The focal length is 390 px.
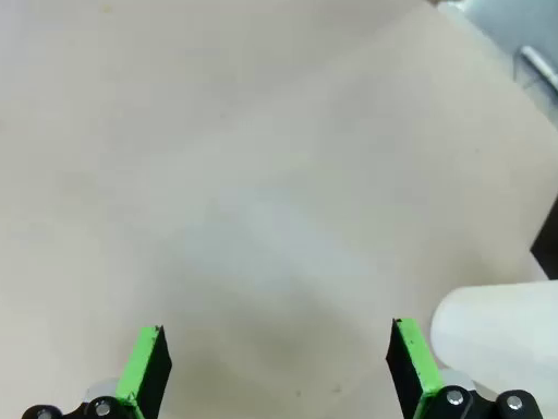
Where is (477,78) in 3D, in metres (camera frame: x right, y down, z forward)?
(0.175, -0.116, 0.304)

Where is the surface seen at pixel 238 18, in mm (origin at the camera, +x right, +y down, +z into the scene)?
(-29, -143, 271)

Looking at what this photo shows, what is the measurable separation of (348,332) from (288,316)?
0.139ft

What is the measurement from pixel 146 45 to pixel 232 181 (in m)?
0.119

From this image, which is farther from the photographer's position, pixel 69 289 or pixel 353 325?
pixel 353 325

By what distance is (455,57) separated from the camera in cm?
30.3

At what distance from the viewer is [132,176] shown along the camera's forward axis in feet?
0.789

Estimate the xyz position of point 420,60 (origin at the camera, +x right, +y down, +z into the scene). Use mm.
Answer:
(116, -122, 294)

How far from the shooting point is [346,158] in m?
0.268

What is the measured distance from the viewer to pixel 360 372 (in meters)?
0.248

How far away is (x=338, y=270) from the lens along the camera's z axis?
255 mm

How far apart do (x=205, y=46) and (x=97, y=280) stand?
17.6 centimetres

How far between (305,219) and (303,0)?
0.570ft

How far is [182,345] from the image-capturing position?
0.757ft

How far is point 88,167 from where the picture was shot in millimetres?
236

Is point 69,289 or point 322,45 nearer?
point 69,289

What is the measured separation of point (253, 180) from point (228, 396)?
14.0 centimetres

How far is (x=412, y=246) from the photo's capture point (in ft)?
0.879

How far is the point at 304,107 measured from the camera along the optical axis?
26.9 centimetres

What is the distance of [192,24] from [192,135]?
0.291 feet

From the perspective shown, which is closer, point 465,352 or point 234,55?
point 465,352
